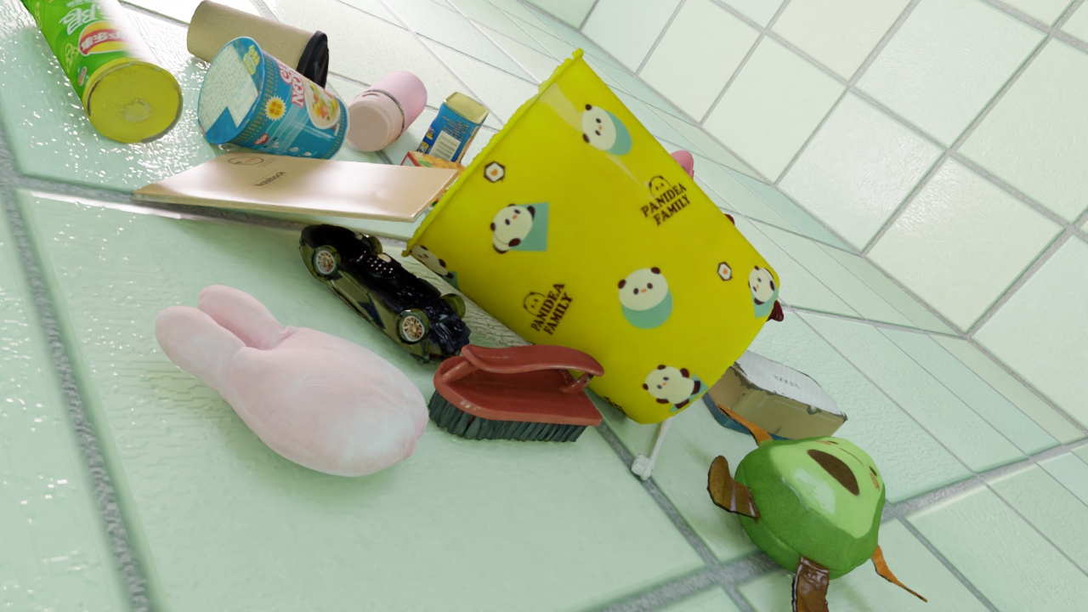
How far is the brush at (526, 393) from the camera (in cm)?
57.3
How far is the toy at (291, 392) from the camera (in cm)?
45.9
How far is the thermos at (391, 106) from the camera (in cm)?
93.8
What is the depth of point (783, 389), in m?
0.835
